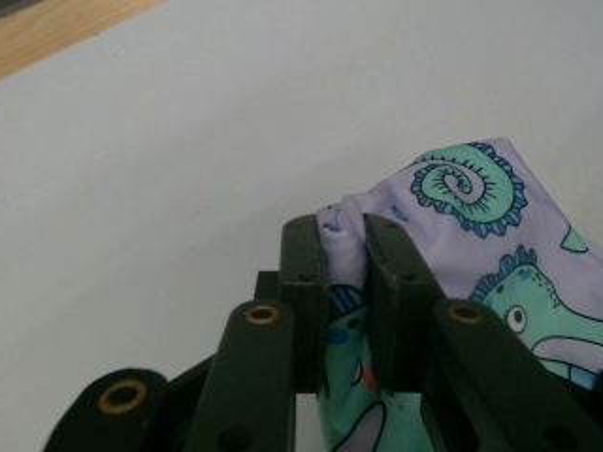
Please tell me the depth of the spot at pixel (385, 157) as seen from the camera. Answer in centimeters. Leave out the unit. 25.6
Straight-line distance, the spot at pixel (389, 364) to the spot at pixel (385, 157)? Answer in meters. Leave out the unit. 0.193
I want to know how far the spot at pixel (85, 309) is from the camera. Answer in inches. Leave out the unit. 8.1
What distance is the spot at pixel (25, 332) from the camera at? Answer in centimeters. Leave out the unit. 19.8
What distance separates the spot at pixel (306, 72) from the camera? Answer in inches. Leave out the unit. 11.3
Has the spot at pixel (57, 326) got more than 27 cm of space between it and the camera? Nope.
